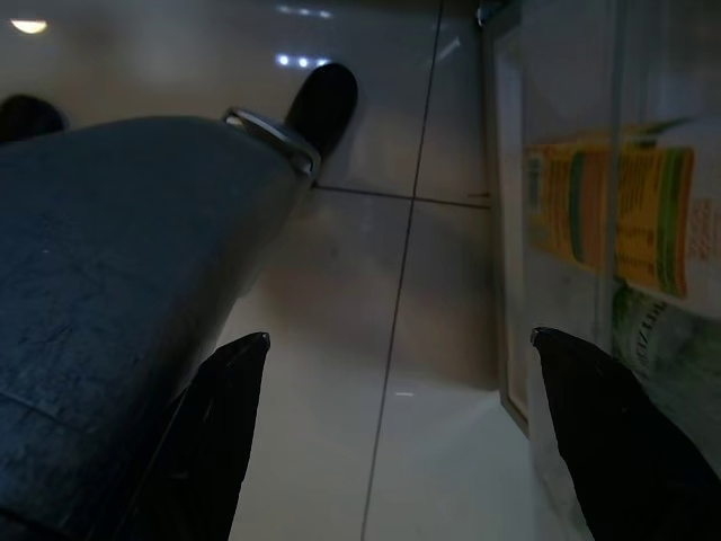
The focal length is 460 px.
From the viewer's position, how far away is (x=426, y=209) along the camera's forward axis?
0.592 metres

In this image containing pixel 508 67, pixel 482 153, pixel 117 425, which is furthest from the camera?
pixel 482 153

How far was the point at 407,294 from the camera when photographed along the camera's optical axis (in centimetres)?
61.8

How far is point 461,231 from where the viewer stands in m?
0.597

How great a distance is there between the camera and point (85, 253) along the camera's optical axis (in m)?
0.089

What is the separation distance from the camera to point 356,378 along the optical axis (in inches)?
25.38

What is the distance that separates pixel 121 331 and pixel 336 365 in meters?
0.571

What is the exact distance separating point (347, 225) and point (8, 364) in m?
0.533

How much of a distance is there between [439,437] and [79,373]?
65.1 cm

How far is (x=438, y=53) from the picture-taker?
54.6cm

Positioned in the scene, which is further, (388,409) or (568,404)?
(388,409)

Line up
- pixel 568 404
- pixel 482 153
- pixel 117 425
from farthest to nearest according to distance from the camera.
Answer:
pixel 482 153 > pixel 568 404 > pixel 117 425

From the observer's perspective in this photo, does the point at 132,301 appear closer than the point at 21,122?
Yes

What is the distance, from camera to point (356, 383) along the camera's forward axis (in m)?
0.646

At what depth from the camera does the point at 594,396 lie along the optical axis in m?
0.087

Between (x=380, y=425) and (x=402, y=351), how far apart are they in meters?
0.118

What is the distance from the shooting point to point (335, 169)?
1.909 ft

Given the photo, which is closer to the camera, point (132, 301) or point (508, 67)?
point (132, 301)

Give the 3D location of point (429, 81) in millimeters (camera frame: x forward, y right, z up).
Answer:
(555, 84, 223)

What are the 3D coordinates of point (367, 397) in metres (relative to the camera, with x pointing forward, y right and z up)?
(0.651, 0.010, -0.188)

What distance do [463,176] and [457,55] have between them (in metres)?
0.143

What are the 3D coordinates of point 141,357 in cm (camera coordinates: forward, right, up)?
(8.4, -4.1, -1.7)

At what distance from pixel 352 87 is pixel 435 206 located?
7.10 inches
